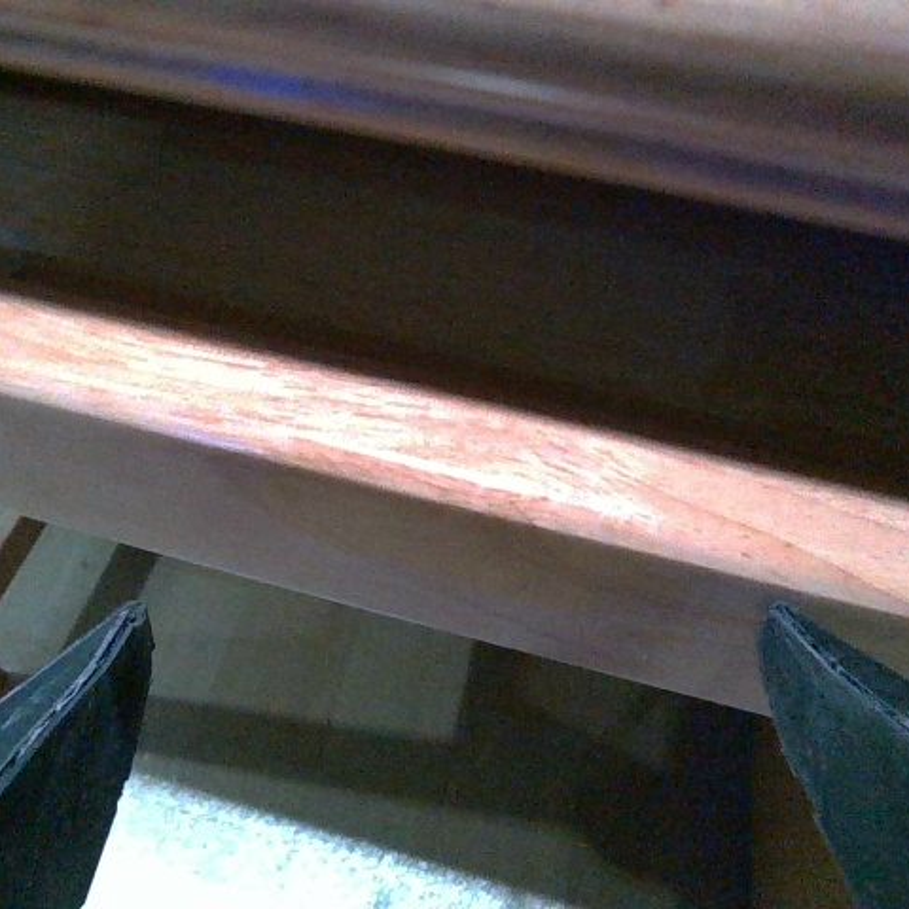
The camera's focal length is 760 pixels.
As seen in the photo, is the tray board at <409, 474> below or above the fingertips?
above
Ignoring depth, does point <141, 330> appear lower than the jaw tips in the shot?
no
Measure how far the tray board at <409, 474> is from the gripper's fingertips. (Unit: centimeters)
2.2
